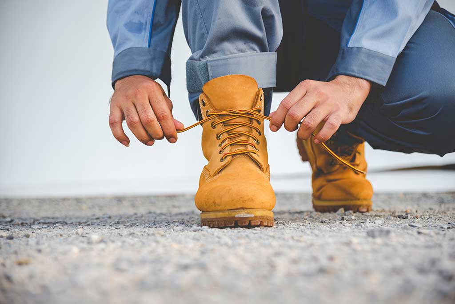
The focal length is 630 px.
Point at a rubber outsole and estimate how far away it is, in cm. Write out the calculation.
Location: (238, 218)
Endpoints: (201, 219), (272, 218)
Size in pixels = √((272 - 201)² + (219 - 218)²) = 71 px
Actual size ≈ 10.2 cm
Distance from the camera = focal length · actual size / size in pixels = 630 · 10.2 / 71 = 90.5 cm
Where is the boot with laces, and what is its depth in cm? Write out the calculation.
Location: (234, 155)
Endpoints: (230, 75), (237, 225)
Size in pixels = √((237 - 230)² + (225 - 75)²) = 150 px
Actual size ≈ 22.4 cm
Distance from the camera = focal length · actual size / size in pixels = 630 · 22.4 / 150 = 94.1 cm
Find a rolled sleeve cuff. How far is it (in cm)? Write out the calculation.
Location: (362, 65)
Endpoints: (335, 63), (393, 67)
Size in pixels = √((393 - 335)² + (67 - 63)²) = 58 px
Actual size ≈ 8.8 cm
Distance from the camera = focal length · actual size / size in pixels = 630 · 8.8 / 58 = 95.6 cm
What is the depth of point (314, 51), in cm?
121.6
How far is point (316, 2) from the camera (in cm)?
113.5
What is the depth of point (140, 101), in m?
0.93
